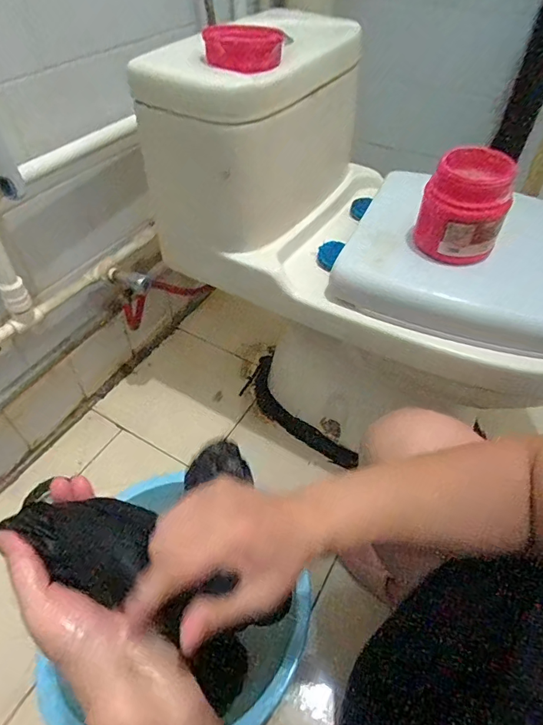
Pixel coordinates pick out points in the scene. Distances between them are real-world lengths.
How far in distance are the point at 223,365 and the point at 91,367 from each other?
30.5cm

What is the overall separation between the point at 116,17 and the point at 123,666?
3.006 ft

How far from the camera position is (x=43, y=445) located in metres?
0.894

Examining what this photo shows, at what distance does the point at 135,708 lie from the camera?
0.845 feet

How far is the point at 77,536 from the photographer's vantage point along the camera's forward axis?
0.309m

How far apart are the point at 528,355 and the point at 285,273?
13.00 inches

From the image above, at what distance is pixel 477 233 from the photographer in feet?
1.717

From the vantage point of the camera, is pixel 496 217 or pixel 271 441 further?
pixel 271 441

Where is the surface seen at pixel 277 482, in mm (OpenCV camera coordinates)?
(11, 241, 886)

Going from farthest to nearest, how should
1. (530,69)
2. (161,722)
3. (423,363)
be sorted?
1. (530,69)
2. (423,363)
3. (161,722)

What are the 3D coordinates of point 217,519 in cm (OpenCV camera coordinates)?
(-3.4, 9.9, 27.8)

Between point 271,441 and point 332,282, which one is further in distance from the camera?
point 271,441

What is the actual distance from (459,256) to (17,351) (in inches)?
27.97

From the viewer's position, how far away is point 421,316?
1.804 ft

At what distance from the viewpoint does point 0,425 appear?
0.813 metres

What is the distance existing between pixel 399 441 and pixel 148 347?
0.755 meters

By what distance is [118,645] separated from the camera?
10.96 inches

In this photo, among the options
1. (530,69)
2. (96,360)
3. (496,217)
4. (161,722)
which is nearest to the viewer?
(161,722)

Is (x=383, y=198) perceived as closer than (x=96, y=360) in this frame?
Yes

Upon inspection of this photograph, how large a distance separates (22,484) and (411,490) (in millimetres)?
790

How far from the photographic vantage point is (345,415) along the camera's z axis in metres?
0.853

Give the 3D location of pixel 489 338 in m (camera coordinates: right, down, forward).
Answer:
(0.265, -0.029, 0.535)

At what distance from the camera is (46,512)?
0.312 metres
